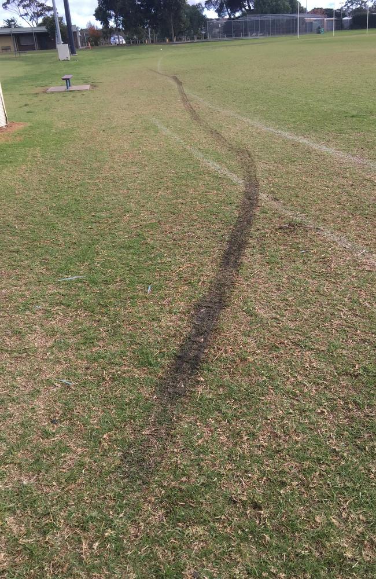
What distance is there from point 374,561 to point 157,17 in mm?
77229

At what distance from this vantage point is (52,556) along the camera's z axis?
173cm

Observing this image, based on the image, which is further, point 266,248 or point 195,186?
point 195,186

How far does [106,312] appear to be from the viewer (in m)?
3.25

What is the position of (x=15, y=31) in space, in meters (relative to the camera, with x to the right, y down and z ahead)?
(-23.98, -35.79, 60.44)

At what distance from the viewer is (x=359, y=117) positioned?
8.29 m

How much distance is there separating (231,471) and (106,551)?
0.63 m

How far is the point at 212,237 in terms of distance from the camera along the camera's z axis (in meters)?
4.26

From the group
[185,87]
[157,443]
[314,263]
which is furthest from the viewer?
[185,87]

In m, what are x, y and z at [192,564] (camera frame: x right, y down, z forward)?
(0.02, 1.06, 1.67)

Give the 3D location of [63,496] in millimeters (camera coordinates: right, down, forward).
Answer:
(-557, 928, 1953)

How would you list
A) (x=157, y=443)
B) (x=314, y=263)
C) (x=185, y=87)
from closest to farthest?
(x=157, y=443) → (x=314, y=263) → (x=185, y=87)

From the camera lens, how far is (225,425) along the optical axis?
2.24 meters

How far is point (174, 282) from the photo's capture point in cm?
357

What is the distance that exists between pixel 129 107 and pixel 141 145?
4722 mm

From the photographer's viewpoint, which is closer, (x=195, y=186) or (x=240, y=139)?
(x=195, y=186)

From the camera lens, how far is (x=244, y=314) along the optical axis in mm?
3098

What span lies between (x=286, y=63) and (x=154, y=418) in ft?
70.4

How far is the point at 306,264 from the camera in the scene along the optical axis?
3652mm

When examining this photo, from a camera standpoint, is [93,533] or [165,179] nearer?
[93,533]

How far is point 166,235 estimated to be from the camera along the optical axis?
4.38 metres

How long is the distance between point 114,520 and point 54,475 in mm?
398

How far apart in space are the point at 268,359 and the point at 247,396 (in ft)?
1.12
